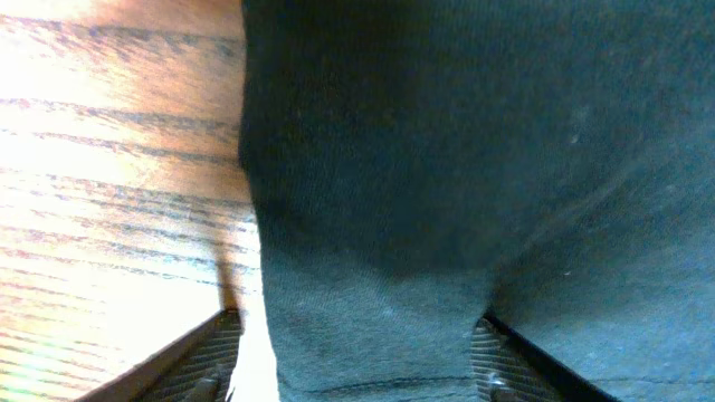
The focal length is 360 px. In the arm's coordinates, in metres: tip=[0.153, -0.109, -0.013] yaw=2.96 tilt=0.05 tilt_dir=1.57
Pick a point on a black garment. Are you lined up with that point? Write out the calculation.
Black garment: pixel (477, 140)
Going straight down, the gripper lands at: (356, 326)
Error right in the picture ~ 0.023 m
Error up in the picture ~ 0.052 m
Picture right, in the arm's axes = (cos(yaw), sin(yaw)) = (cos(2.96), sin(2.96)) = (-0.984, 0.181)
Picture up, in the arm's axes = (-sin(yaw), cos(yaw)) = (-0.181, -0.984)
Move = error right * picture right + error up * picture up = 0.023 * (-0.984, 0.181) + 0.052 * (-0.181, -0.984) = (-0.032, -0.047) m
New position = tip + move = (0.153, -0.109) + (-0.032, -0.047) = (0.121, -0.156) m
Length of the move = sqrt((-0.032)**2 + (-0.047)**2) = 0.057 m
Lined up (within 0.02 m)? 0.057 >= 0.02, so no
